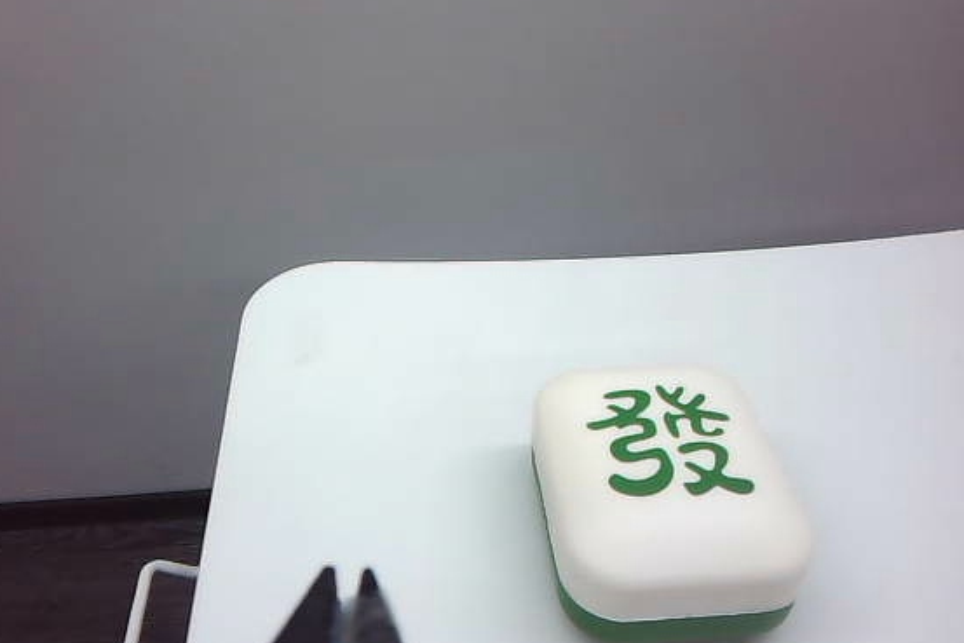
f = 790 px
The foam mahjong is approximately 0.08 m in width.
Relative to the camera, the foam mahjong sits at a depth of 0.26 m.
